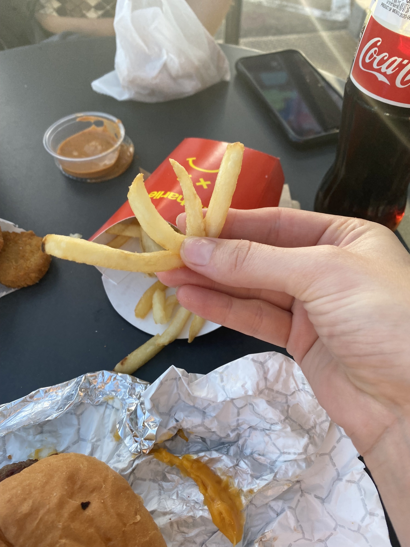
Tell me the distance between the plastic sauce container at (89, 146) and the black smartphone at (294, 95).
Approx. 18.9 centimetres.
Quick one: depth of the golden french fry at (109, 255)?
Approx. 20.5 centimetres.
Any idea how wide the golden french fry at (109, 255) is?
Approx. 0.8 centimetres.
